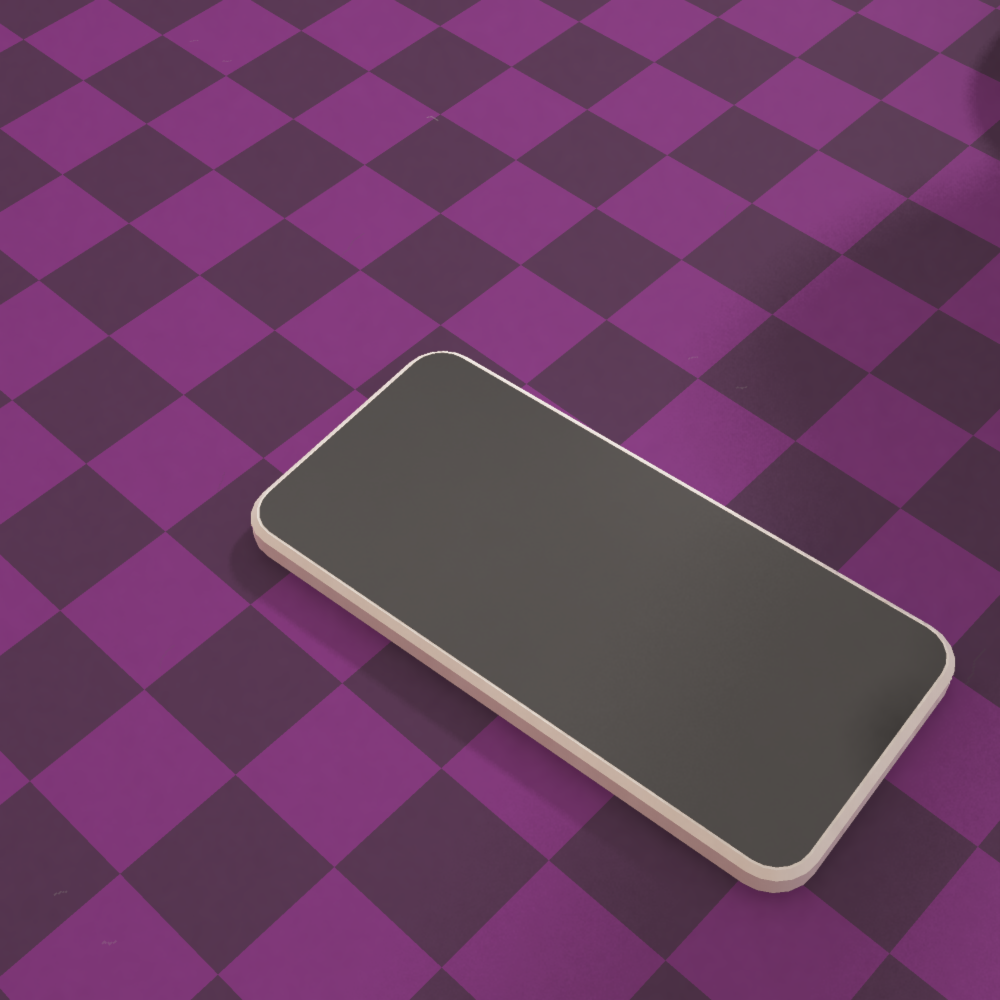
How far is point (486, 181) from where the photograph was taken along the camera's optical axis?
1.388ft

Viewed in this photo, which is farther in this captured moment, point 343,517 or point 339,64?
point 339,64

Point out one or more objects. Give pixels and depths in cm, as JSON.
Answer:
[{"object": "phone", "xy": [611, 614], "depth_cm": 32.6}]

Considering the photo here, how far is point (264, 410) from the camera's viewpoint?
37.4 centimetres

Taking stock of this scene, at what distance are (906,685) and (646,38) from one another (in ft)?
0.747

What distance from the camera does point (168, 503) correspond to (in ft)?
1.172

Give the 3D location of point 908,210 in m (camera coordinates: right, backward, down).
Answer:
(0.106, -0.413, -0.075)

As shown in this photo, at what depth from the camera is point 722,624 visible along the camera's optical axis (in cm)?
32.4

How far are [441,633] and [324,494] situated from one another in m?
0.045

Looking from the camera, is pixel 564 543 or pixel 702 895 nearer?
pixel 702 895

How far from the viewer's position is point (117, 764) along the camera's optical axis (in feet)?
1.038

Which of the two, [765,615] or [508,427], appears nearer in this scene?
[765,615]

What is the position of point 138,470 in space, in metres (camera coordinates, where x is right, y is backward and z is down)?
(-0.083, -0.364, -0.007)

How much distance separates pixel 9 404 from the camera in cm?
37.7

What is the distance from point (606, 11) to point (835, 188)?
0.098 metres

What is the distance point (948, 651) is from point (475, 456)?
10.9cm

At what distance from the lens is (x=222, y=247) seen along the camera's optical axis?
409 millimetres

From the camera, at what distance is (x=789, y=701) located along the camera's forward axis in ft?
1.026
